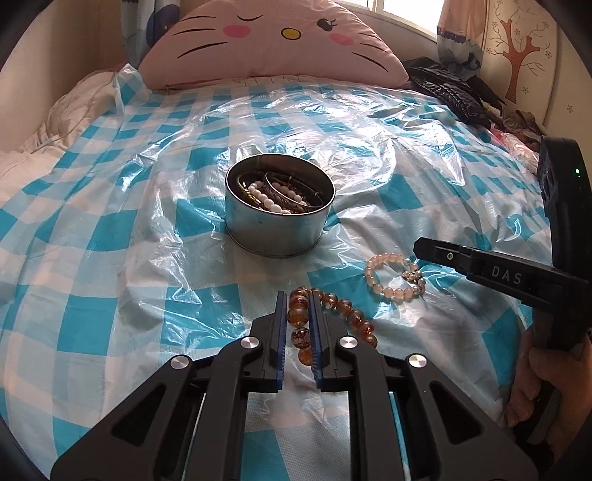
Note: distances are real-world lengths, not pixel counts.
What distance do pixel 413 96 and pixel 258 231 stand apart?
90.2 cm

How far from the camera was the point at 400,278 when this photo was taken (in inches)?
6.97

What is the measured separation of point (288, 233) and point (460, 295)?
0.16m

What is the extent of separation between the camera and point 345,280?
0.17 meters

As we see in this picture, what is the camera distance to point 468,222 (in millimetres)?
220

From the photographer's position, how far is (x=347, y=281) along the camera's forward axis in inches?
6.85

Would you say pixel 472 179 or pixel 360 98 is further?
pixel 360 98

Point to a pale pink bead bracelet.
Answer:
[392,274]

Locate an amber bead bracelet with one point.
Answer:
(333, 315)

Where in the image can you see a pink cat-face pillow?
(274, 41)

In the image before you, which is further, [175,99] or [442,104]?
[442,104]

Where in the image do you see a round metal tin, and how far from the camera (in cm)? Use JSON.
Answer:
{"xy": [278, 237], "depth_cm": 18.0}

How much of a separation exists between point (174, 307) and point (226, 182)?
0.11 m

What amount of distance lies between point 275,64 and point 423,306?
0.87 meters

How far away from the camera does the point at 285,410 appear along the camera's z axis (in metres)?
0.09

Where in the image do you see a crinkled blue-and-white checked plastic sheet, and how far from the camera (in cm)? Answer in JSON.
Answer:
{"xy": [111, 229], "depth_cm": 18.7}

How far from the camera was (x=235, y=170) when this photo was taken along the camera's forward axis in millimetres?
202

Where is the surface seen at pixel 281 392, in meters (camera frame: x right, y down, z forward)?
(-0.007, 0.082, 0.104)

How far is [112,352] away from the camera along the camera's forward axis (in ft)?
0.34

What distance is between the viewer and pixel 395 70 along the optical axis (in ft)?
2.26

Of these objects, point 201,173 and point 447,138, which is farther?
point 447,138

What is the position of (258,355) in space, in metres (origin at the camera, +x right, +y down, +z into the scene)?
(-0.013, 0.041, 0.075)
